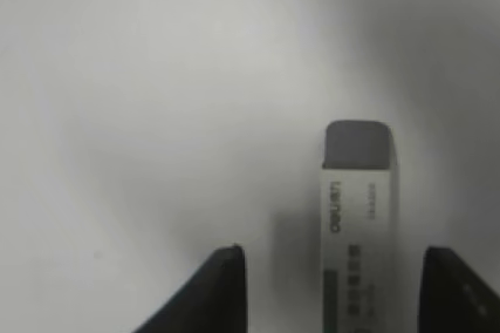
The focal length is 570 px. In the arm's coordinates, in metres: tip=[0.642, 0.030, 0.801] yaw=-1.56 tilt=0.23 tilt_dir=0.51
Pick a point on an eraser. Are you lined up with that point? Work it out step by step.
Eraser: at (355, 269)
Spot straight below the gripper: (341, 265)
Offset right in the picture ≈ 0.004 m
Offset up in the picture ≈ 0.000 m
Picture right, in the arm's axes = (cos(yaw), sin(yaw)) = (cos(-1.56), sin(-1.56)) = (0.011, -1.000)
Picture up, in the arm's axes = (-sin(yaw), cos(yaw)) = (1.000, 0.011)
Move = offset right · picture right + offset up · picture up = 0.004 · (0.011, -1.000) + 0.000 · (1.000, 0.011) = (0.000, -0.004) m
Goal = tip + move = (0.642, 0.030) + (0.000, -0.004) = (0.642, 0.026) m
Distance to move = √(0.000² + (-0.004)²) = 0.004 m
Lined up (within 0.02 m)? 0.004 < 0.02, so yes
